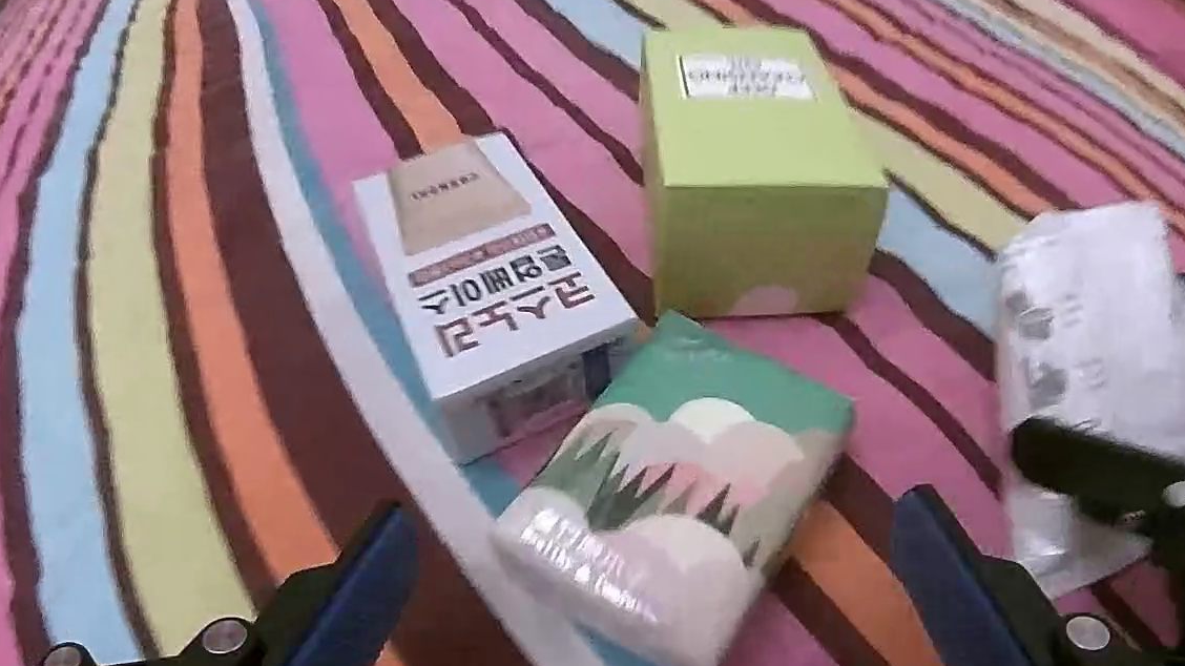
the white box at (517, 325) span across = 44 millimeters
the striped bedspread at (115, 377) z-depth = 143 millimeters
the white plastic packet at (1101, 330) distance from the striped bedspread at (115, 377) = 264 millimeters
